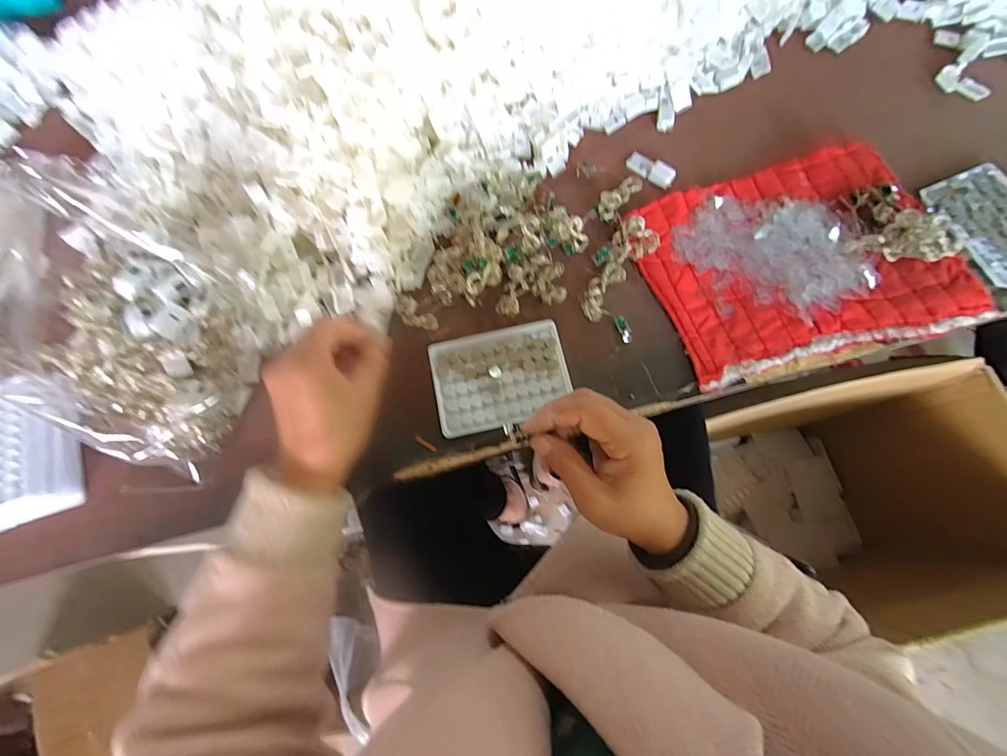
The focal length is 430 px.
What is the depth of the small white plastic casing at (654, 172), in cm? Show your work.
Endpoints: (628, 157), (674, 181)
True size ≈ 5.9 cm
Size in the image = √((674 - 628)² + (181 - 157)²) = 52 px
Distance = focal length × true size / size in the image = 430 × 5.9 / 52 = 48.8 cm
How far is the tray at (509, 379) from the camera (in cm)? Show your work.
Endpoints: (435, 395), (567, 366)
True size ≈ 13.5 cm
Size in the image = √((567 - 435)² + (395 - 366)²) = 135 px
Distance = focal length × true size / size in the image = 430 × 13.5 / 135 = 43.0 cm
